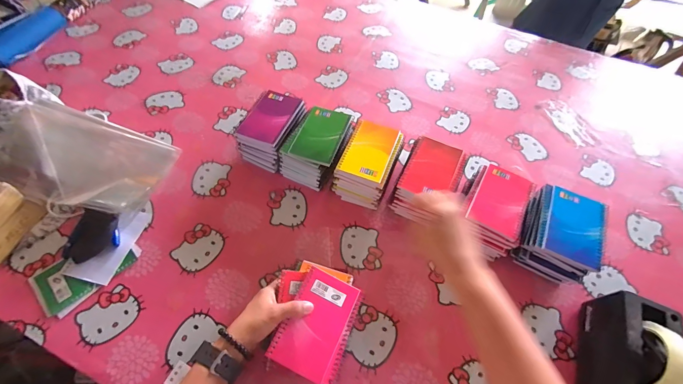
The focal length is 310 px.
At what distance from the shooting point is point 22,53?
0.771m

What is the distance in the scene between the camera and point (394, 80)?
0.799 metres

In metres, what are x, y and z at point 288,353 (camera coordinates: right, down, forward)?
(-0.069, 0.211, 0.404)

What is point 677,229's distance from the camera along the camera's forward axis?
0.599 meters

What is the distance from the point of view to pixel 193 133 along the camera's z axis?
661mm

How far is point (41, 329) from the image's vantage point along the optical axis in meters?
0.449

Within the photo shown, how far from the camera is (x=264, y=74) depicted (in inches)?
31.05

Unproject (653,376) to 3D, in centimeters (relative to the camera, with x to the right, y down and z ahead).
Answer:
(37.5, 22.2, 37.2)

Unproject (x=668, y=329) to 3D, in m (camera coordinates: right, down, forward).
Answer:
(0.414, 0.174, 0.392)

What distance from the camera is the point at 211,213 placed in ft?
1.864

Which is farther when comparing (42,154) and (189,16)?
(189,16)

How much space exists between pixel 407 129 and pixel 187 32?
0.668m

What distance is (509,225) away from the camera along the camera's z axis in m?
0.501

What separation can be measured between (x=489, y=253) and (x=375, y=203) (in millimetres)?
211

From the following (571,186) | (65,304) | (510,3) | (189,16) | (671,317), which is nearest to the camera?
(671,317)

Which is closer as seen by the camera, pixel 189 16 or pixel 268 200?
pixel 268 200

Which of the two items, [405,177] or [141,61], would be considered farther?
[141,61]

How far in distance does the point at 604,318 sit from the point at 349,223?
40.3 cm

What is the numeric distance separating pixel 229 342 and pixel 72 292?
0.297m

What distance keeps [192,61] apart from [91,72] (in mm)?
239

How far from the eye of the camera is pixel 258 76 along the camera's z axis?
0.784 meters

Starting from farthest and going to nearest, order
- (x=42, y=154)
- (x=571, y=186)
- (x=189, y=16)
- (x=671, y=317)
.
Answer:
(x=189, y=16) > (x=571, y=186) > (x=42, y=154) > (x=671, y=317)

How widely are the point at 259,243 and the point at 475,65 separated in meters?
0.732
